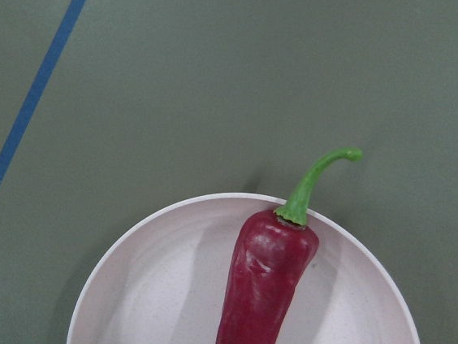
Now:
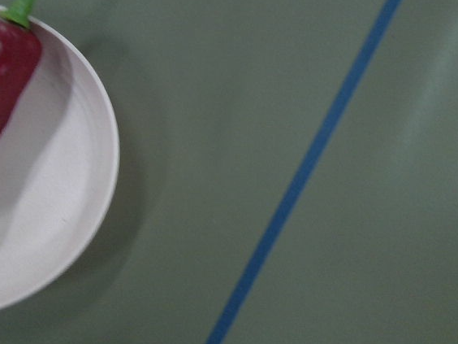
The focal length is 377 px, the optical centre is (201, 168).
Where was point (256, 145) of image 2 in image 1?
out of view
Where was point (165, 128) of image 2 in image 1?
[443, 307]
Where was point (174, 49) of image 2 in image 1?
[444, 213]
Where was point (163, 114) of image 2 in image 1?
[440, 290]
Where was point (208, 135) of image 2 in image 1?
out of view
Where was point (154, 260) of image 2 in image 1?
out of view
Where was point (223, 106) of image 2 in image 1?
out of view
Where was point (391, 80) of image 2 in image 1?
out of view
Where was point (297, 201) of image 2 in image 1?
out of view
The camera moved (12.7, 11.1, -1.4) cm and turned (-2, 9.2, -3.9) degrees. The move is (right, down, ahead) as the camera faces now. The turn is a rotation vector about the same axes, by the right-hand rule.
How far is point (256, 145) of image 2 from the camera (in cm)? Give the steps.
In image 1: out of view, so can't triangulate
Depth: about 26.5 cm
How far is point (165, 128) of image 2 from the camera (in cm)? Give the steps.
In image 1: (443, 307)
Lens distortion: small
With the camera's turn undone = (443, 307) rotated by (2, -9.2, 3.9) degrees = (354, 294)
Parallax in x = 354 - 165 = 189 px
Pixels from centre = 354 - 201 = 153 px
Depth = (focal length * move right - pixels from centre * move ahead) / parallax = (377 * 12.7 - 153 * (-1.4)) / 189 = (4787.9 - (-214.2)) / 189 = 5002.1 / 189 = 26.5 cm
